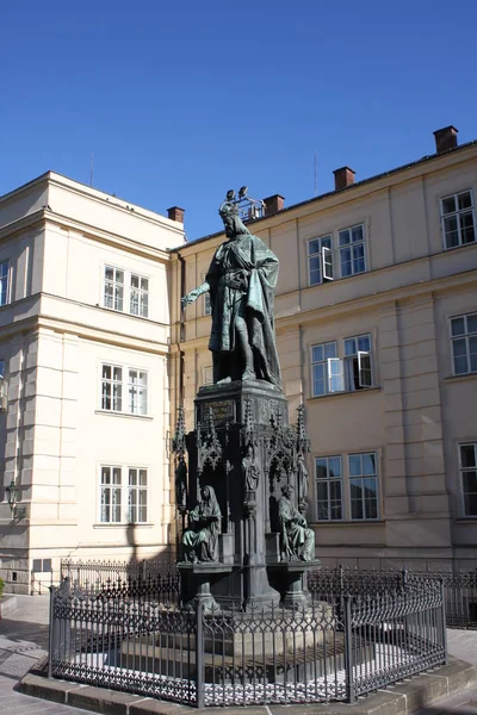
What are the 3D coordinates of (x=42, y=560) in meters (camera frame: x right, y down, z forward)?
(-5.86, 6.07, 22.72)

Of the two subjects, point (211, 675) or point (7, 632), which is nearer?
point (211, 675)

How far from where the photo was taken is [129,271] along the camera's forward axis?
2770 cm

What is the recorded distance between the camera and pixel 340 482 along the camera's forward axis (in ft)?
73.4

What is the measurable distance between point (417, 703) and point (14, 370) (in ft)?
63.6

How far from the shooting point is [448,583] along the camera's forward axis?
16.7m

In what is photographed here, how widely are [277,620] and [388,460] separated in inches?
518

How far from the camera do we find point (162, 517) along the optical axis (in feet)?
87.5

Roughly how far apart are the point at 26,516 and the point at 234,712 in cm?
1680

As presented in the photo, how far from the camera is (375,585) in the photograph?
13.6m

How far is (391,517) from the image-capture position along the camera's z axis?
2080 cm

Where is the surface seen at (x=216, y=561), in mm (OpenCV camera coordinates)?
(-270, 2505, 9320)

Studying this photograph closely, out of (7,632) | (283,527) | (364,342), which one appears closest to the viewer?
(283,527)

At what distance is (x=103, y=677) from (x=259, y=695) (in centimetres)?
201

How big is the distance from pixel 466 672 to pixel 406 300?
46.2 feet

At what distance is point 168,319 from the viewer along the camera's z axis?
94.9 feet

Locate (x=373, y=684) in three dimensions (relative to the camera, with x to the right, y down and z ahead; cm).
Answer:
(140, 338, 786)

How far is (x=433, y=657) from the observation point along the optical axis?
30.5 feet

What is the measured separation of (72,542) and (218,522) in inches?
599

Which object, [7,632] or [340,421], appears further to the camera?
[340,421]

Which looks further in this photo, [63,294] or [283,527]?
[63,294]

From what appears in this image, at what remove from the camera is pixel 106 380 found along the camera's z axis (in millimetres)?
26047

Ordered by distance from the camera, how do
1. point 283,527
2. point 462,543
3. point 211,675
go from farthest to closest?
point 462,543
point 283,527
point 211,675
